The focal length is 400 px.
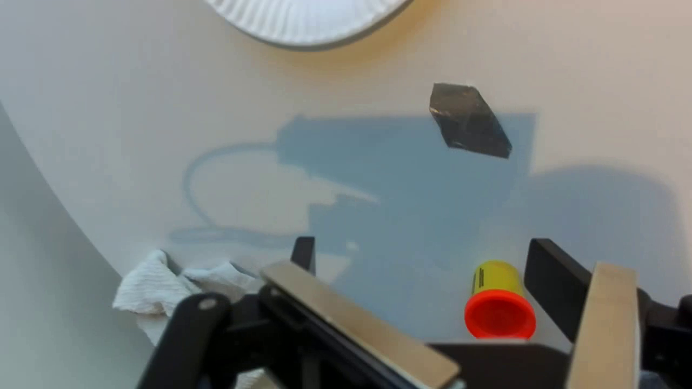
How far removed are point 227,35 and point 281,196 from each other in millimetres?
144

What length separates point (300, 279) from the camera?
0.361ft

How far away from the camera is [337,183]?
1.146 ft

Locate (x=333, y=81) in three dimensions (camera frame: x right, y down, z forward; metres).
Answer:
(-0.011, -0.090, 0.309)

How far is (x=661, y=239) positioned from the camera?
289 millimetres

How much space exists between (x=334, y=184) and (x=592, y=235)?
8.19 inches

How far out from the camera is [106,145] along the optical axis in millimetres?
406

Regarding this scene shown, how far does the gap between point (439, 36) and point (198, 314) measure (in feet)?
0.803

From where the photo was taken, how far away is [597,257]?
1.014ft

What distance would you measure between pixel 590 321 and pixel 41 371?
558 millimetres

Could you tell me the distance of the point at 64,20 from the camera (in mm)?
354

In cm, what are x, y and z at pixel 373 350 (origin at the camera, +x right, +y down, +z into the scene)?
(0.5, 3.2, 8.1)

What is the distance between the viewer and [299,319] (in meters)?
0.102

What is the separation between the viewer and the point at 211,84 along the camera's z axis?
13.44 inches

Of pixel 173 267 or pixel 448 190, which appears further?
pixel 173 267

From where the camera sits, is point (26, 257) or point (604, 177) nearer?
point (604, 177)

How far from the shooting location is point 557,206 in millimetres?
301

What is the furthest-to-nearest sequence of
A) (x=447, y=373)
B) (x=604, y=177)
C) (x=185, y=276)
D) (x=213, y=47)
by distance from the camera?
(x=185, y=276) > (x=213, y=47) > (x=604, y=177) > (x=447, y=373)

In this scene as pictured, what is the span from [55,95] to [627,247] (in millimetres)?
530

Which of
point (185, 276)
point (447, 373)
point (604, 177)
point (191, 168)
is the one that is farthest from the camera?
point (185, 276)

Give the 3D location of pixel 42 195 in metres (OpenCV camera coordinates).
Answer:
(-0.357, -0.002, 0.463)

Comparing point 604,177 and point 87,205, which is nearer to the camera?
point 604,177

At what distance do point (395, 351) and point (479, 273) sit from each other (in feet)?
0.895
